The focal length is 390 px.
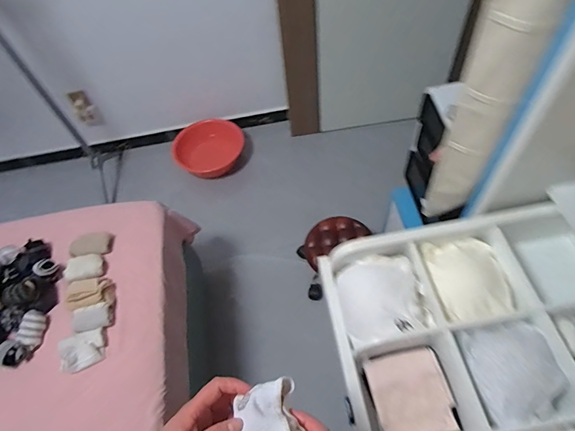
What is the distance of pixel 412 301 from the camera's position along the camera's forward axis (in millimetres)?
570

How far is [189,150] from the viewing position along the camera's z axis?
201.9cm

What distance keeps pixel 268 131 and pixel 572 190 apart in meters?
1.65

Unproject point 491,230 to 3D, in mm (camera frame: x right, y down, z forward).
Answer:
(333, 24, 629)

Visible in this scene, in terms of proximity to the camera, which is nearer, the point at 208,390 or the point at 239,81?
the point at 208,390

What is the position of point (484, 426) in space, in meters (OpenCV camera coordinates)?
(0.244, 0.262, 0.478)

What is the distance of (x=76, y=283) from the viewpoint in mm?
1072

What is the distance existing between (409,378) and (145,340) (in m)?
0.73

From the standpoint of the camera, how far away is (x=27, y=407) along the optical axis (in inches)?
37.37

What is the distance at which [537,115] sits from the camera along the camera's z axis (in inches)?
18.72

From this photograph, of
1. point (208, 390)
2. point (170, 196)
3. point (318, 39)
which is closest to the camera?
point (208, 390)

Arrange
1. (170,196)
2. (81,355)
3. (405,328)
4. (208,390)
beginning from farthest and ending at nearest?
(170,196)
(81,355)
(405,328)
(208,390)

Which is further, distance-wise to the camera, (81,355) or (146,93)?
(146,93)

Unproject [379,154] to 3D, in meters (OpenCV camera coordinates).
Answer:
(0.449, -0.299, 1.878)

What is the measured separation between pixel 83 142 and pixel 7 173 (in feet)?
1.78

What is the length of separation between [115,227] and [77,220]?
143 mm

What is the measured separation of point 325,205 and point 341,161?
246mm

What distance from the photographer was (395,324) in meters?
0.56

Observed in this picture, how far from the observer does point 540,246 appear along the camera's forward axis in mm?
678

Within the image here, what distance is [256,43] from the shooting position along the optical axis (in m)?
1.99

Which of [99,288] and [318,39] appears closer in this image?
[99,288]

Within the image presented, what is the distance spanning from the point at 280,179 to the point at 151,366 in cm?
121.0

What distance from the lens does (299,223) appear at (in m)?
1.86
